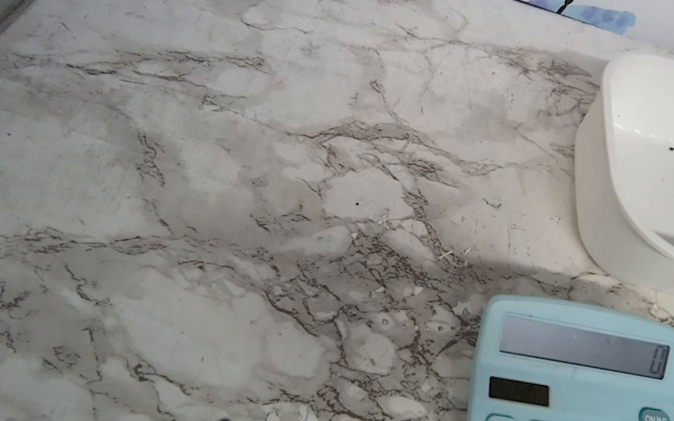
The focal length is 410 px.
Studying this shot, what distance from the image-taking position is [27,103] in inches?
12.27

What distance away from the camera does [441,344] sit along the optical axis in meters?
0.24

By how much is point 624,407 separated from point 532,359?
0.06m

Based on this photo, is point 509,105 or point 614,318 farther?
point 509,105

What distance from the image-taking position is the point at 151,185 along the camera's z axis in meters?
0.28

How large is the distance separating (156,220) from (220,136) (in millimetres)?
66

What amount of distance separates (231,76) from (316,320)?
0.18m

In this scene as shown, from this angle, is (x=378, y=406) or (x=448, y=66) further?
(x=448, y=66)

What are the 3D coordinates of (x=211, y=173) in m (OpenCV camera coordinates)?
(-0.077, -0.022, 0.289)

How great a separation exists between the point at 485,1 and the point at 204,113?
27.5 cm

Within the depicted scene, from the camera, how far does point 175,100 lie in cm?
31.5

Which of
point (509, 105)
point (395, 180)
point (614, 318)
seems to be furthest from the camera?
point (509, 105)

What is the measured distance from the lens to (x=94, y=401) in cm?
23.0

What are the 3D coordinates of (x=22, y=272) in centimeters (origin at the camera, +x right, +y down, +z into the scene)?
(-16.3, 3.1, 26.0)

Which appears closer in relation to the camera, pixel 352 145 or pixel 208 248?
pixel 208 248

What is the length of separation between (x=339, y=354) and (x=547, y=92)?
0.879 feet

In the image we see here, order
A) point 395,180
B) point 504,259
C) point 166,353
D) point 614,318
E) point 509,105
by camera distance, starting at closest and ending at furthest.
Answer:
point 614,318 → point 166,353 → point 504,259 → point 395,180 → point 509,105

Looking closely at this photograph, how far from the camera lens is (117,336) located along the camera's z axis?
0.24 meters

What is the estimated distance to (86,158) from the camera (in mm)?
293

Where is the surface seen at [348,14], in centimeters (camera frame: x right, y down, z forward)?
(1.3, -15.9, 36.3)

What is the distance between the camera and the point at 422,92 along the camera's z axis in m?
0.33

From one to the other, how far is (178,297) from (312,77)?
175 millimetres

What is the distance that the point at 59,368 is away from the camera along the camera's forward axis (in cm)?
23.8
